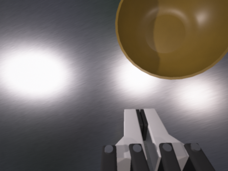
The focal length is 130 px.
Tool tip moves 0.067 m along its heading. Still short of the bowl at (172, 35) afterwards?
Answer:
yes
Lining up with the bowl — what's the left/right and up/down move for the gripper? (Unit: m) Roughly is fine.
Answer:
right by 0.07 m / up by 0.04 m
